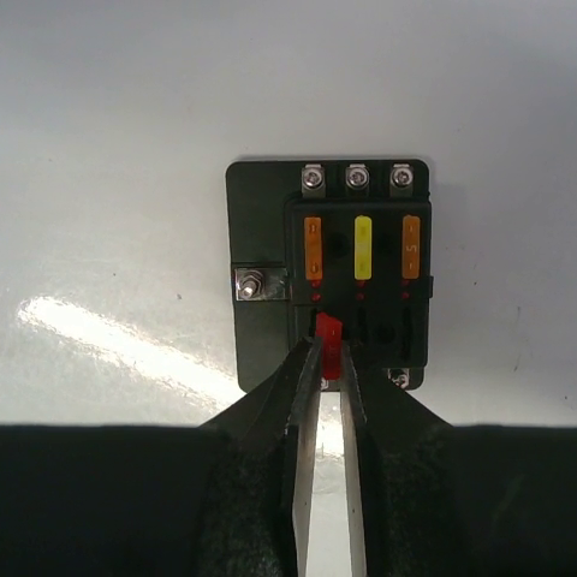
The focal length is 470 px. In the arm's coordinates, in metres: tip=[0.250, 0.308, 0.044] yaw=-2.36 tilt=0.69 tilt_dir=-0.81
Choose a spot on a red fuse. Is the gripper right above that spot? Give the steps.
Red fuse: pixel (331, 346)
Spot straight below the gripper: (320, 349)
Offset right in the image ~ 0.004 m
Offset up in the image ~ 0.004 m
Image right, in the arm's axes = (cos(yaw), sin(yaw)) = (cos(-2.36), sin(-2.36)) = (-0.710, -0.704)
Image up, in the arm's axes = (-sin(yaw), cos(yaw)) = (0.704, -0.710)
Move = offset right * image right + offset up * image up = 0.004 * (-0.710, -0.704) + 0.004 * (0.704, -0.710) = (0.000, -0.006) m
New position = tip + move = (0.250, 0.308) + (0.000, -0.006) = (0.250, 0.302) m
Length of the move = sqrt(0.000**2 + (-0.006)**2) = 0.006 m
Lined up (within 0.02 m)? 0.006 < 0.02, so yes
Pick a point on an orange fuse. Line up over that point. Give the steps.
Orange fuse: pixel (313, 248)
Spot straight below the gripper: (320, 349)
Offset right in the image ~ -0.003 m
Offset up in the image ~ 0.031 m
Image right, in the arm's axes = (cos(yaw), sin(yaw)) = (cos(-2.36), sin(-2.36)) = (-0.710, -0.704)
Image up, in the arm's axes = (-sin(yaw), cos(yaw)) = (0.704, -0.710)
Move = offset right * image right + offset up * image up = -0.003 * (-0.710, -0.704) + 0.031 * (0.704, -0.710) = (0.024, -0.020) m
New position = tip + move = (0.250, 0.308) + (0.024, -0.020) = (0.274, 0.288) m
Length of the move = sqrt(0.024**2 + (-0.020)**2) = 0.031 m
Already lined up (within 0.02 m)? 0.031 >= 0.02, so no
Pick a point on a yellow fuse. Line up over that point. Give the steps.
Yellow fuse: pixel (364, 248)
Spot straight below the gripper: (320, 349)
Offset right in the image ~ 0.014 m
Offset up in the image ~ 0.031 m
Image right, in the arm's axes = (cos(yaw), sin(yaw)) = (cos(-2.36), sin(-2.36)) = (-0.710, -0.704)
Image up, in the arm's axes = (-sin(yaw), cos(yaw)) = (0.704, -0.710)
Move = offset right * image right + offset up * image up = 0.014 * (-0.710, -0.704) + 0.031 * (0.704, -0.710) = (0.012, -0.032) m
New position = tip + move = (0.250, 0.308) + (0.012, -0.032) = (0.262, 0.276) m
Length of the move = sqrt(0.012**2 + (-0.032)**2) = 0.034 m
Already lined up (within 0.02 m)? 0.034 >= 0.02, so no
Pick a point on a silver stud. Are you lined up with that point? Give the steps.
Silver stud: pixel (250, 285)
Spot straight below the gripper: (320, 349)
Offset right in the image ~ -0.026 m
Offset up in the image ~ 0.017 m
Image right, in the arm's axes = (cos(yaw), sin(yaw)) = (cos(-2.36), sin(-2.36)) = (-0.710, -0.704)
Image up, in the arm's axes = (-sin(yaw), cos(yaw)) = (0.704, -0.710)
Move = offset right * image right + offset up * image up = -0.026 * (-0.710, -0.704) + 0.017 * (0.704, -0.710) = (0.030, 0.006) m
New position = tip + move = (0.250, 0.308) + (0.030, 0.006) = (0.280, 0.314) m
Length of the move = sqrt(0.030**2 + 0.006**2) = 0.031 m
Lined up (within 0.02 m)? 0.031 >= 0.02, so no
